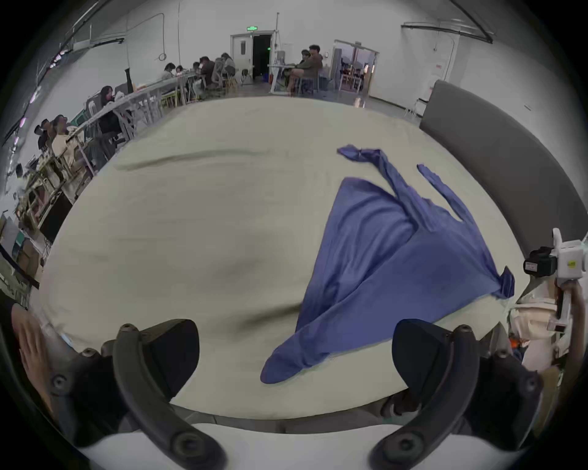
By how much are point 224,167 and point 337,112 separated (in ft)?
2.603

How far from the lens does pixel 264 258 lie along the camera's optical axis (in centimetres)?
25.7

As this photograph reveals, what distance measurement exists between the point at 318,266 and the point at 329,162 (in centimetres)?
30.4

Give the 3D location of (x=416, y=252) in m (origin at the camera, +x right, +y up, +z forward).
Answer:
(0.231, -0.032, 0.277)

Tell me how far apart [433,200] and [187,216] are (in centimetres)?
62.1

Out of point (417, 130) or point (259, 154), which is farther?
point (417, 130)

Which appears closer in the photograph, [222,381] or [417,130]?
[222,381]

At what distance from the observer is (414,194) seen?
38.2cm

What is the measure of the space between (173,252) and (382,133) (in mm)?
914

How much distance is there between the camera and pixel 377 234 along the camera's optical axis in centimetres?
29.3

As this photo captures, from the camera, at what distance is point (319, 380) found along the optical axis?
6.56 inches

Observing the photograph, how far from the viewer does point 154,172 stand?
0.366 m

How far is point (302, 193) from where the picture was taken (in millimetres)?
347

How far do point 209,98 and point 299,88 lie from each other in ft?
7.366

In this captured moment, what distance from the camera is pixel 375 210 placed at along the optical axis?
33.0cm

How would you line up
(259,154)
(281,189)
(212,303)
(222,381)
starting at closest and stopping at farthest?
1. (222,381)
2. (212,303)
3. (281,189)
4. (259,154)

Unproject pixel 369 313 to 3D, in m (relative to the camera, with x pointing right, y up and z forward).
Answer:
(0.106, -0.111, 0.218)

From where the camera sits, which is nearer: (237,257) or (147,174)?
(237,257)

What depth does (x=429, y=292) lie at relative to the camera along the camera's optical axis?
0.769 feet

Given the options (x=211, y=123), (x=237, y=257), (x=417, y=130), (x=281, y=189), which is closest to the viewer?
(x=237, y=257)

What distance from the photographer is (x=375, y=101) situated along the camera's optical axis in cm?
484.3

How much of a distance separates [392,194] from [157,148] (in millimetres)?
768

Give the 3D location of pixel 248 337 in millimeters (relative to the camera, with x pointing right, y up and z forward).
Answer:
(-58, -129, 191)
